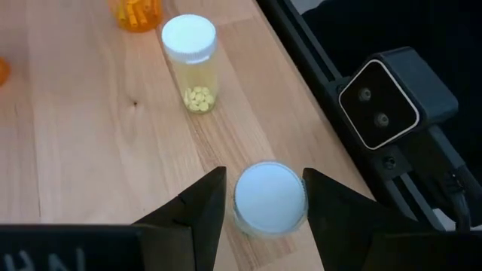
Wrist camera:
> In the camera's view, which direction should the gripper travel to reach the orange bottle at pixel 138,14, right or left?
left
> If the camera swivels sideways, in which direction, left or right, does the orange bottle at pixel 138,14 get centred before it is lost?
left
